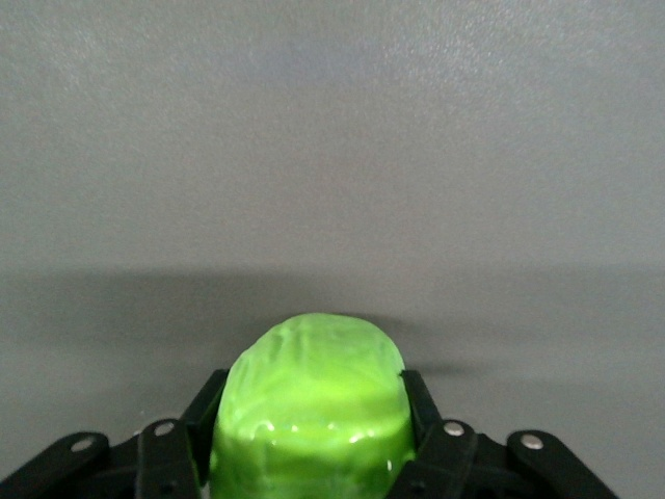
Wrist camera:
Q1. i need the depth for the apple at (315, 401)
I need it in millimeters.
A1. 115 millimeters or so.

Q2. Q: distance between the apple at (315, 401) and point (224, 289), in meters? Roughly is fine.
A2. About 0.07 meters apart.

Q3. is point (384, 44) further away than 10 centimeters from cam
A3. yes

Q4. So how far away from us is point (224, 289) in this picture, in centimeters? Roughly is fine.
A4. About 17 centimeters.

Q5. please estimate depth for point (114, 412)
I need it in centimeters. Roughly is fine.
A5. Estimated at 18 centimeters.

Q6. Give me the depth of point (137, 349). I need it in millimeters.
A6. 174 millimeters from the camera.

